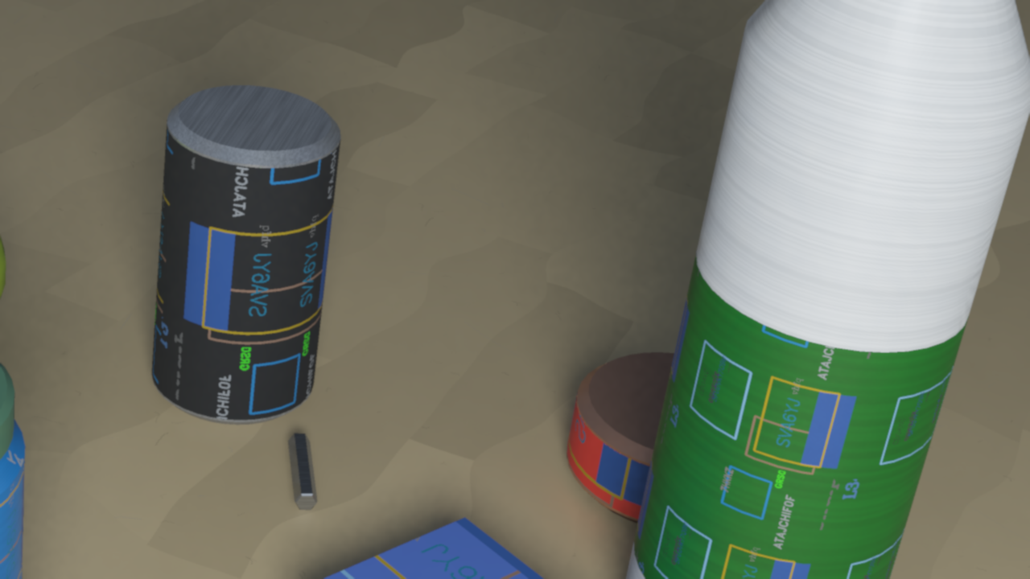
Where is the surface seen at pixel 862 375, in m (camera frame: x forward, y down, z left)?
(0.583, 0.026, -0.105)

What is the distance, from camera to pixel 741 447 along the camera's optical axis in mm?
604

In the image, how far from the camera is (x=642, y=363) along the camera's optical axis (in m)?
0.79

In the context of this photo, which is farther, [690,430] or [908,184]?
[690,430]

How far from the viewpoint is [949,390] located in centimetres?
87.6

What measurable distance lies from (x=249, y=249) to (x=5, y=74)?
355 mm

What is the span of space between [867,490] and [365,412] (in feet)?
0.83

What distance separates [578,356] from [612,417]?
0.352ft

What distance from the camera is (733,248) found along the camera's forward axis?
0.59 metres

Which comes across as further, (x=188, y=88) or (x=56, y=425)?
(x=188, y=88)

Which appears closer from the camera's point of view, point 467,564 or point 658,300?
point 467,564

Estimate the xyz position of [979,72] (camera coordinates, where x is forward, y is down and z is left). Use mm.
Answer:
(545, -61, -131)

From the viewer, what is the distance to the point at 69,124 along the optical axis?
982 mm

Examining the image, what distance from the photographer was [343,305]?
864mm

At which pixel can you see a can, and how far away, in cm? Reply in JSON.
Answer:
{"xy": [243, 252], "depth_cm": 72.8}

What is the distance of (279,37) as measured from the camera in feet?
3.67

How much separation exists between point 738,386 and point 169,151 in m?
0.25

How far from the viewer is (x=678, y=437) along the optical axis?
24.64 inches
